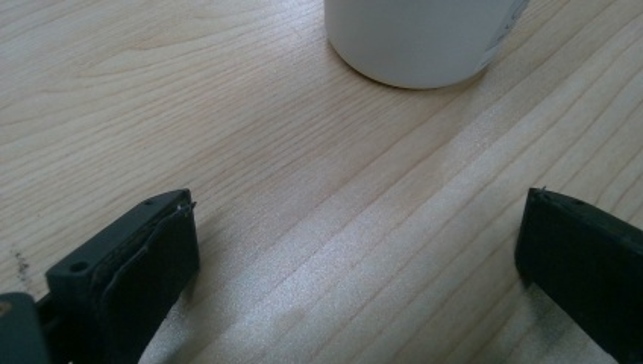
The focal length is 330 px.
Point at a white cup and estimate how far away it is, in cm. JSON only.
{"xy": [419, 43], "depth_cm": 10.9}
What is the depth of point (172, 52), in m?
0.137
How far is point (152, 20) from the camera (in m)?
0.144
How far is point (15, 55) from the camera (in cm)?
13.4
